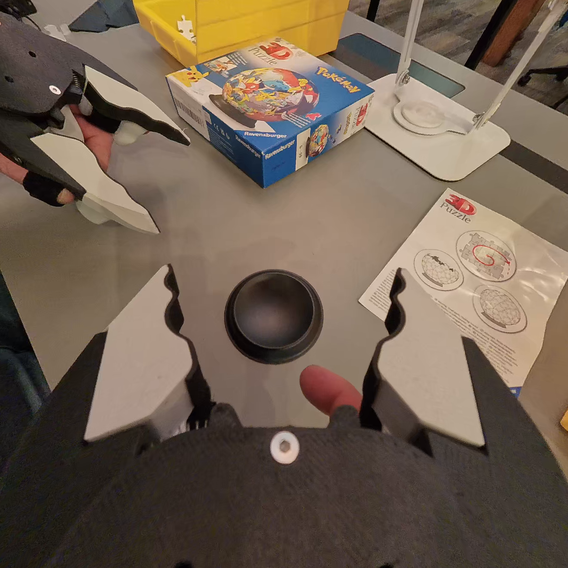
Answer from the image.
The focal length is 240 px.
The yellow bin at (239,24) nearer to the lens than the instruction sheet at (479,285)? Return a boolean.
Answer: False
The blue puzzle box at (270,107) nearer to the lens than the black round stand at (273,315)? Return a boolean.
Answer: False
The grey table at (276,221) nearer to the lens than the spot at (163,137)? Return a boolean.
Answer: True
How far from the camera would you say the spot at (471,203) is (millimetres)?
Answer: Depth: 295 millimetres.
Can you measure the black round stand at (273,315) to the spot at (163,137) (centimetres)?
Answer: About 29.9 centimetres apart.
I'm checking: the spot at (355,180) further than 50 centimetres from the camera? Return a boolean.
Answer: False
